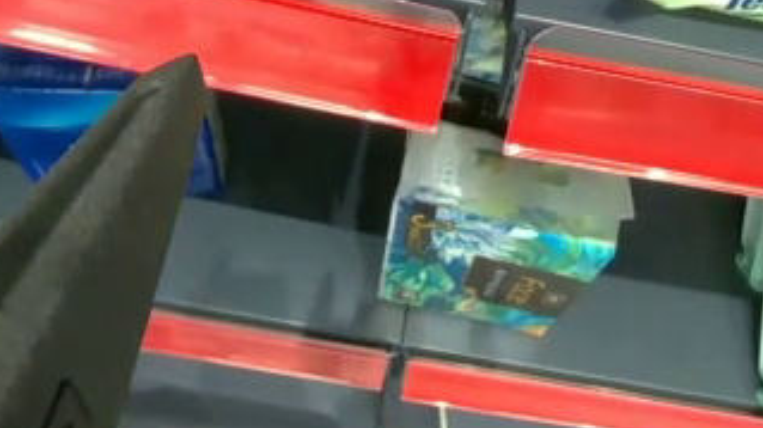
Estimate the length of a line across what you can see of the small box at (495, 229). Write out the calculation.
Actual size ≈ 13.7 cm
Edge pixels: (393, 206), (610, 256)
Apparent size = √((610 - 393)² + (256 - 206)²) = 223 px
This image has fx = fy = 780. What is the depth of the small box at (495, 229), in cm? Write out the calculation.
Distance from the camera = focal length · actual size / apparent size = 780 · 13.7 / 223 = 47.9 cm
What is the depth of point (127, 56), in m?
0.27
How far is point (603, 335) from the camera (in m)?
0.65
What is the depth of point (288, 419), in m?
0.92
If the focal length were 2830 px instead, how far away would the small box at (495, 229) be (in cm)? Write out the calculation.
Distance from the camera = focal length · actual size / apparent size = 2830 · 13.7 / 223 = 173.9 cm
